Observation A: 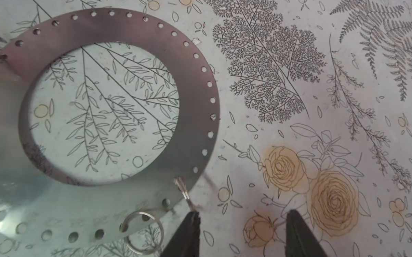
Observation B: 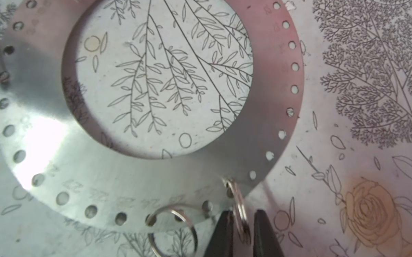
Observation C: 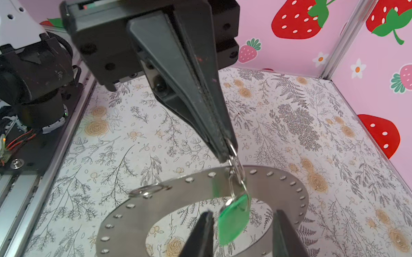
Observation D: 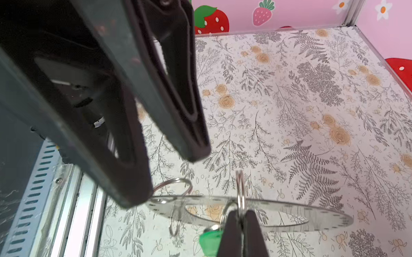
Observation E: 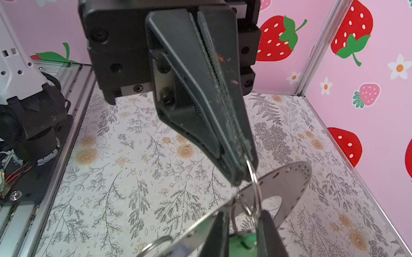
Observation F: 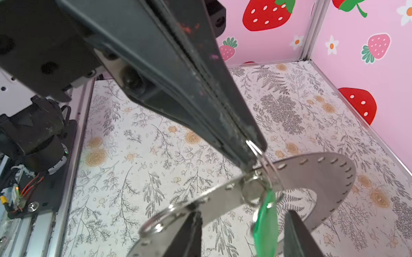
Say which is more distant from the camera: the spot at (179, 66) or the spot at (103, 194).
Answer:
spot at (103, 194)
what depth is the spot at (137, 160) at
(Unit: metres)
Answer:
0.534
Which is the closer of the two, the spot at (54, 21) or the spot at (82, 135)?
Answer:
spot at (54, 21)
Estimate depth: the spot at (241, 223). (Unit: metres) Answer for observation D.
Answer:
0.089
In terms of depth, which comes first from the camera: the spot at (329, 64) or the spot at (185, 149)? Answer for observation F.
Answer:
spot at (185, 149)
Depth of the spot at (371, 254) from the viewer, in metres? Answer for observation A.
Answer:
0.150
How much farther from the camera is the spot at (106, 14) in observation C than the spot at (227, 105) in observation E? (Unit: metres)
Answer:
0.023
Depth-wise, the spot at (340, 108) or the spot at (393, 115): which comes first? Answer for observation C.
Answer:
spot at (393, 115)
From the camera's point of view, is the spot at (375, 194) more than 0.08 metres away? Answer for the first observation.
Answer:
yes
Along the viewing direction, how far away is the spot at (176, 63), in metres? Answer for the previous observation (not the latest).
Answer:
0.105
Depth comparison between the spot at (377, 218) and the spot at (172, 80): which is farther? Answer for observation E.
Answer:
spot at (377, 218)
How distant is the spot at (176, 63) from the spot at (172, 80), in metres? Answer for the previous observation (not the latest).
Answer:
0.024
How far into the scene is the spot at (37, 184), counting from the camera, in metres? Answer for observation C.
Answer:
0.405
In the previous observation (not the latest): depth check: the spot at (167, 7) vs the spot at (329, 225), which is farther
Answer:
spot at (329, 225)
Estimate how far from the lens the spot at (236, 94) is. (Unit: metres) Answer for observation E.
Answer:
0.100
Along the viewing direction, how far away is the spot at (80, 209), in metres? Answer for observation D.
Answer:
0.446
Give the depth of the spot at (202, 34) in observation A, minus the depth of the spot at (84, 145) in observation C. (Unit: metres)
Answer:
-0.281
